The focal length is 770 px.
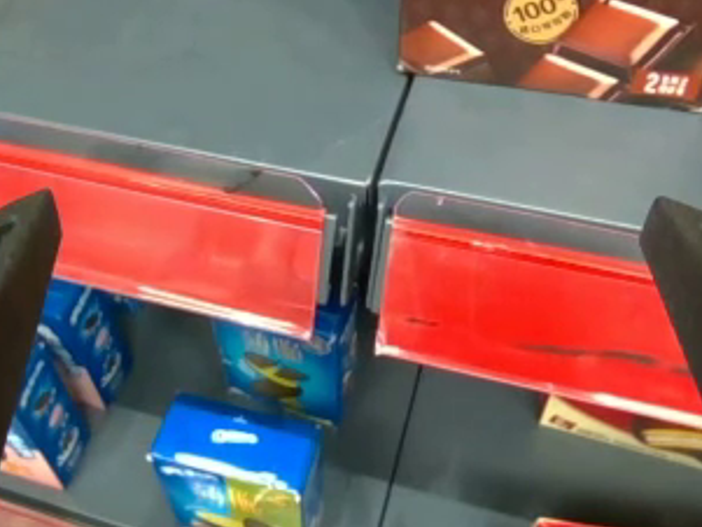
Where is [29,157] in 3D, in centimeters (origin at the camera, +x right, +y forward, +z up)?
(-10.3, 23.6, 3.4)

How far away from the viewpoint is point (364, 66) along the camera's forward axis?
0.247 m

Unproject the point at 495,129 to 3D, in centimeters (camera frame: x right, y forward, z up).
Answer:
(4.3, 22.9, 4.0)

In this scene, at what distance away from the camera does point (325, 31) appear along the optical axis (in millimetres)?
259

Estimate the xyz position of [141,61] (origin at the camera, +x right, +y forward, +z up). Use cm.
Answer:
(-7.1, 25.1, 6.8)

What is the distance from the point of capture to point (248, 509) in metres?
0.474

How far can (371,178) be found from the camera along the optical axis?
216mm

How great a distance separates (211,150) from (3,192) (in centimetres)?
7.4

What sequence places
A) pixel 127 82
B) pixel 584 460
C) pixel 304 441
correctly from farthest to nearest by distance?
pixel 584 460 > pixel 304 441 > pixel 127 82

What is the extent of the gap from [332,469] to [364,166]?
0.385 meters

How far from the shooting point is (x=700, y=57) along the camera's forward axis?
215 millimetres

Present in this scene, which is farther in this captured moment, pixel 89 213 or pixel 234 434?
pixel 234 434

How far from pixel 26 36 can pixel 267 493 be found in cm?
29.6

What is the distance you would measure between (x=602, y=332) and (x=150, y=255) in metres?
0.136

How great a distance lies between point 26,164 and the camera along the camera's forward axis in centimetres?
23.5

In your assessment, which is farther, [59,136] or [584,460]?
[584,460]

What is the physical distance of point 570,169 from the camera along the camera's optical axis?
21.8cm

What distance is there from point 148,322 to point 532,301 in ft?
1.463

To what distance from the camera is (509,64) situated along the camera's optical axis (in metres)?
0.231

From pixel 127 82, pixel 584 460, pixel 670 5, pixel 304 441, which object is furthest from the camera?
pixel 584 460

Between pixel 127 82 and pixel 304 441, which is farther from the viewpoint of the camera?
pixel 304 441

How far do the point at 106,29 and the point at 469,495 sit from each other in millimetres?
414

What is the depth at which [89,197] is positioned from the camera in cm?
23.5
